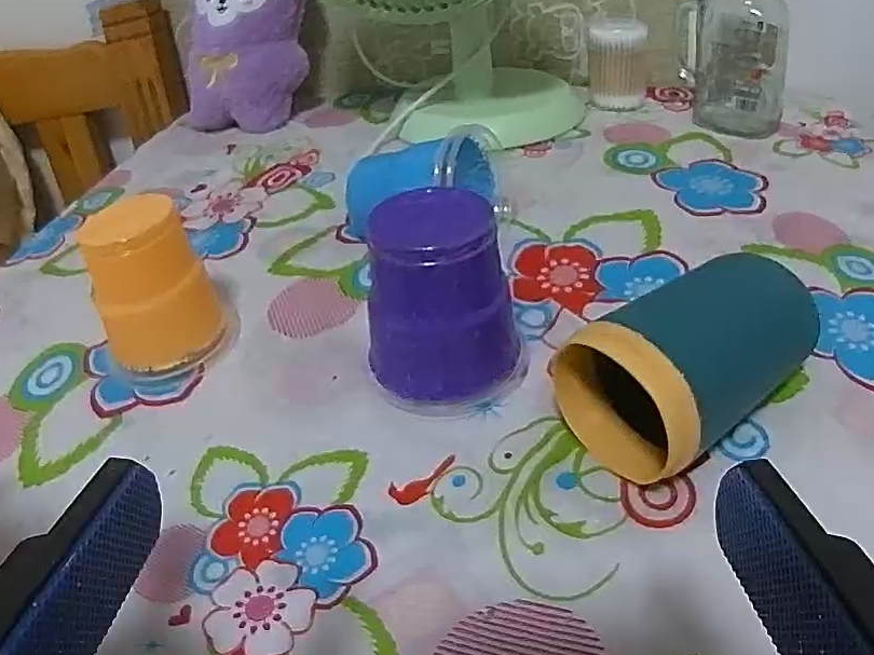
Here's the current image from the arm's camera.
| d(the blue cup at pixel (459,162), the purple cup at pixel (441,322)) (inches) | 5.7 |
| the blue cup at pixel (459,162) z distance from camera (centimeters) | 38.2 |
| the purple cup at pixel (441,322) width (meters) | 0.058 |
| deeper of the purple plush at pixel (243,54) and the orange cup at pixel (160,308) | purple plush |
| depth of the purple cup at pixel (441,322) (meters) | 0.264 |
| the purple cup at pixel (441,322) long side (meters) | 0.093 |
